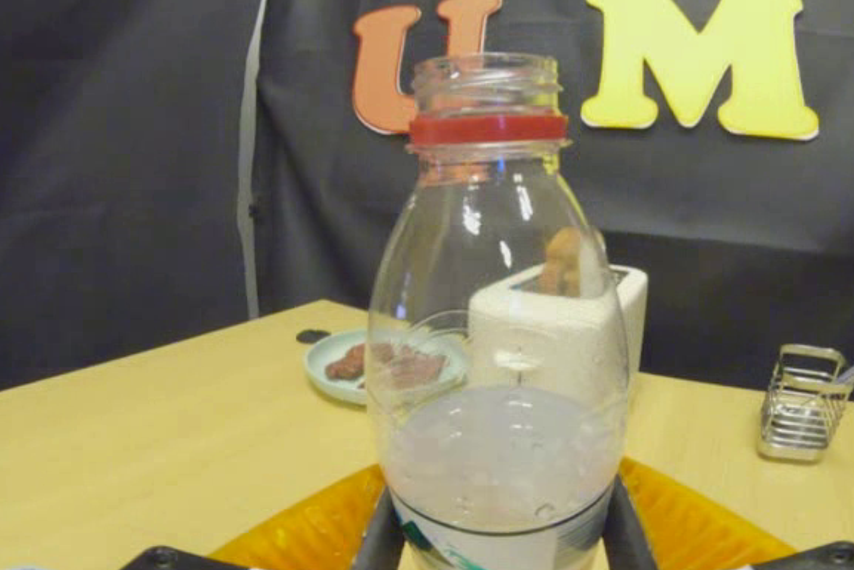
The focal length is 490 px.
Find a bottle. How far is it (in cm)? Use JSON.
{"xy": [495, 317], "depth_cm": 8.9}
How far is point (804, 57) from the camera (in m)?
0.485
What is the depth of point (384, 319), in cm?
9.9
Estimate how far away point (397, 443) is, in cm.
10.0
